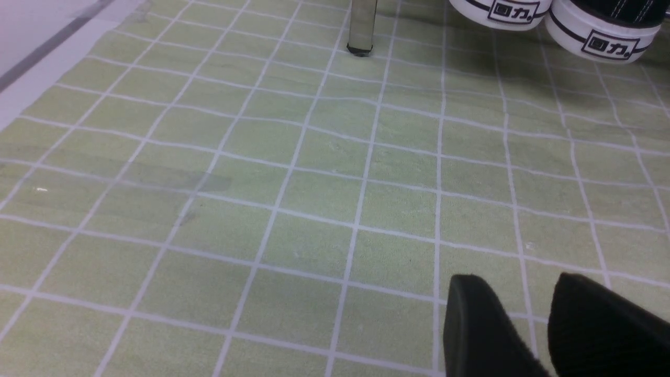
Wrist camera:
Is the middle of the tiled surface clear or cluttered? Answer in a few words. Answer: Clear, nothing on it
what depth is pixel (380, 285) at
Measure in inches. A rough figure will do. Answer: 10 inches
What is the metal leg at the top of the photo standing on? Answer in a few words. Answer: The green tiled surface
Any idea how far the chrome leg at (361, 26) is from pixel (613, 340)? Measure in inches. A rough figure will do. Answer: 13 inches
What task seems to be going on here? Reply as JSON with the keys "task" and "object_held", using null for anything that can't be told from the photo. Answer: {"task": null, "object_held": null}
